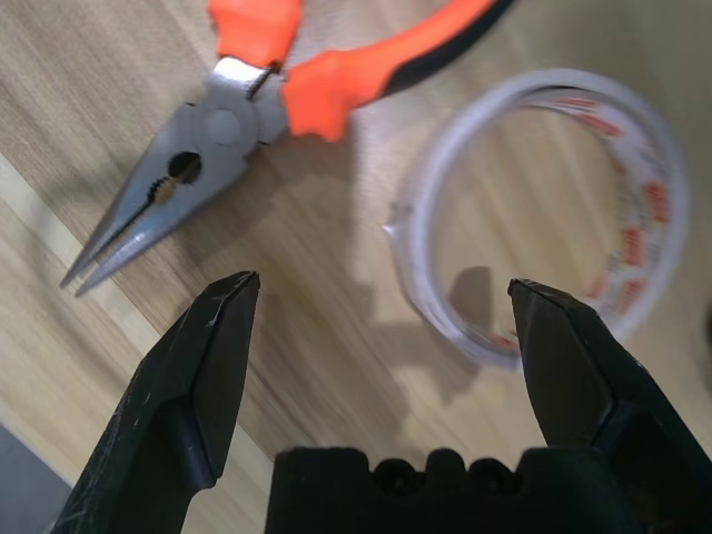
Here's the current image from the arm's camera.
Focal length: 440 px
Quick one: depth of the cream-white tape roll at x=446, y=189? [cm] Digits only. 13.8
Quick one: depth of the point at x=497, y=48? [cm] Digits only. 13.2
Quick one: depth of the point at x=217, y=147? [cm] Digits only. 11.5
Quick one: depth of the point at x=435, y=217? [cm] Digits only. 13.9
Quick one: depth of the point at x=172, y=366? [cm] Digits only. 8.2
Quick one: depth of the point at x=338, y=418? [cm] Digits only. 14.8
